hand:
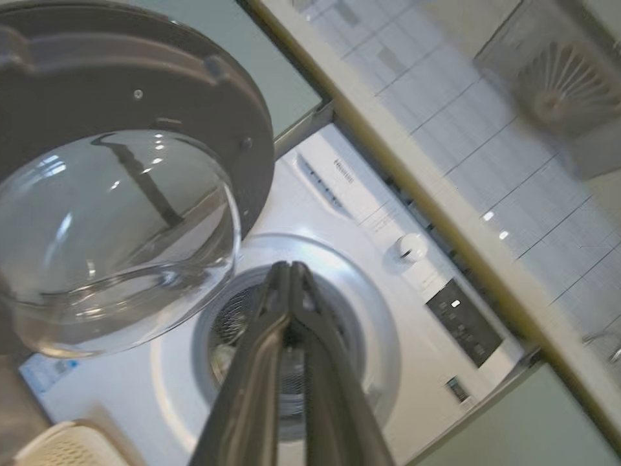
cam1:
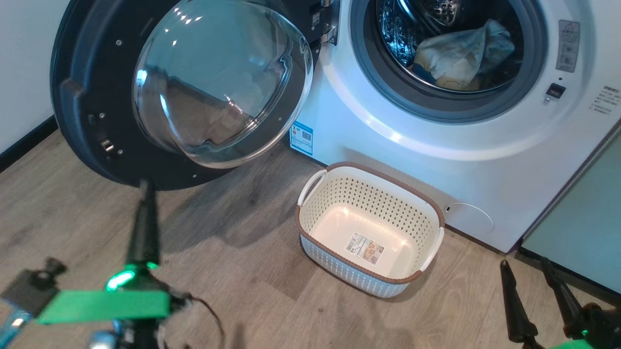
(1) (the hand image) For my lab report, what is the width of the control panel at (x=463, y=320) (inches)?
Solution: around 2.7 in
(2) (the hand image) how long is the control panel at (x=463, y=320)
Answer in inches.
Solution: around 5.7 in
